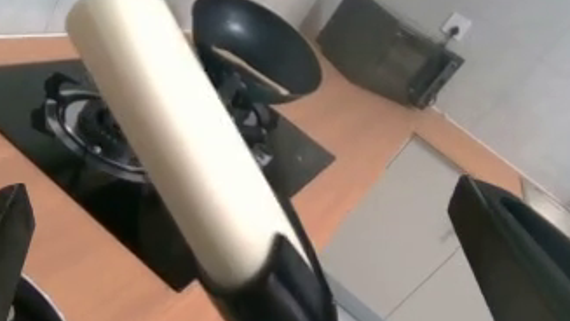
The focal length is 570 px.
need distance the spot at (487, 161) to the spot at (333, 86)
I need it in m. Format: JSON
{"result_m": 0.66}
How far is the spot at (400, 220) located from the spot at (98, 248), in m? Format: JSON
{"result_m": 1.56}
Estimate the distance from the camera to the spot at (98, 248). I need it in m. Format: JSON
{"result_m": 0.64}
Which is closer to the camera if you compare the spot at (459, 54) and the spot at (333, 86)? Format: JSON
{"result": "spot at (333, 86)"}
